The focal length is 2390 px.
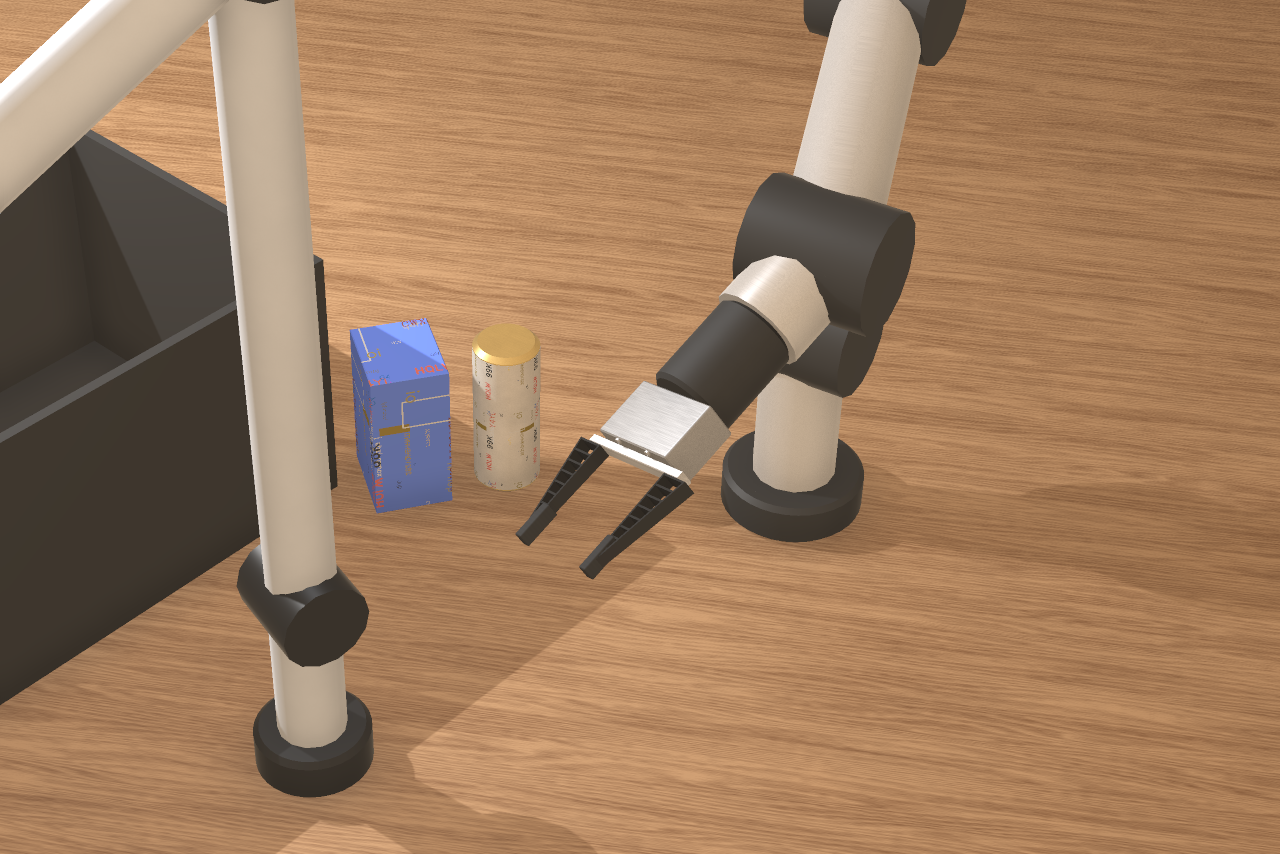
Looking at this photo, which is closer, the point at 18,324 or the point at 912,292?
the point at 18,324

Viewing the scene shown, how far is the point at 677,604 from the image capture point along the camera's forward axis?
181.8cm

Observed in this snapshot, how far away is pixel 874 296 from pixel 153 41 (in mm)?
519

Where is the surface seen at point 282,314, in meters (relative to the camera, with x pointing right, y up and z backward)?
(-0.212, 0.067, -1.413)

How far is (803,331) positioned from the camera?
1.548 metres

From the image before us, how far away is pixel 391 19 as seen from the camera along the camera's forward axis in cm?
251.4

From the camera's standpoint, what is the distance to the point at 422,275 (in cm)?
214.9

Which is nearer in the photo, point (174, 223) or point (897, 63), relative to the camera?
point (897, 63)

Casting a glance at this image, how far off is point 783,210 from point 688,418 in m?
0.155

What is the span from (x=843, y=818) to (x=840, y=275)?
38.7 cm

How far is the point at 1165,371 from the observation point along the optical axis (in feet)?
6.787

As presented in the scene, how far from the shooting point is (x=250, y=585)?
1.578 m

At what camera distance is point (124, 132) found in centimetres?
232.3

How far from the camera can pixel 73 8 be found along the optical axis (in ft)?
8.242

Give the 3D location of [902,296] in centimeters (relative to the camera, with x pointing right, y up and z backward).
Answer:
(23.6, 11.7, -214.5)

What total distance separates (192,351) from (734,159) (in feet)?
2.503

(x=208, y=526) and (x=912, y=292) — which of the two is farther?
(x=912, y=292)
